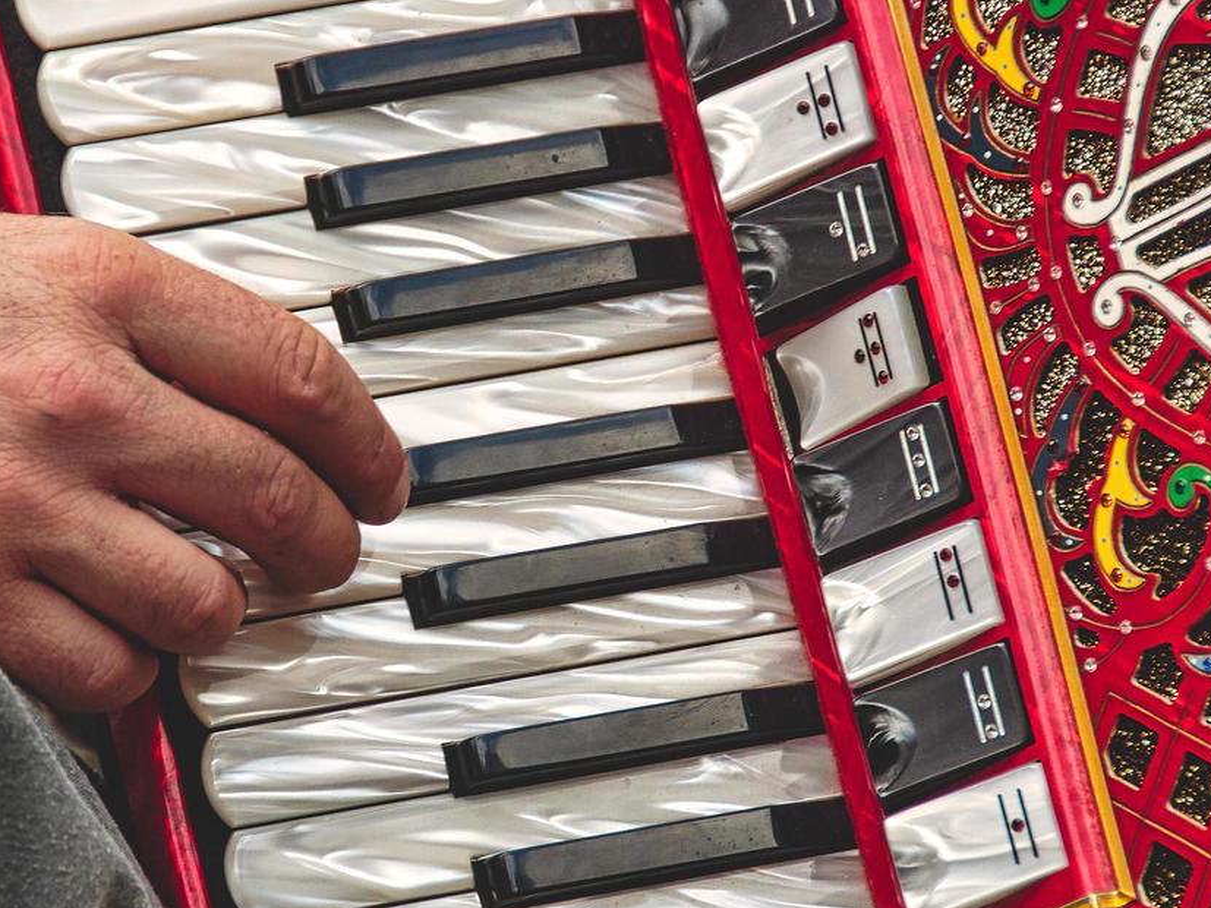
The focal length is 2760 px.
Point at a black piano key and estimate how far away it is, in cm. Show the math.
Location: (659, 853)
Edge pixels: (473, 883), (845, 823)
Size in pixels = √((845 - 473)² + (883 - 823)²) = 377 px
Real size ≈ 7.9 cm
Depth = focal length × real size / size in pixels = 2760 × 7.9 / 377 = 57.8 cm
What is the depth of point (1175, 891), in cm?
55.5
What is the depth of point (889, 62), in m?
0.577
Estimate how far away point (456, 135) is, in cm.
60.6
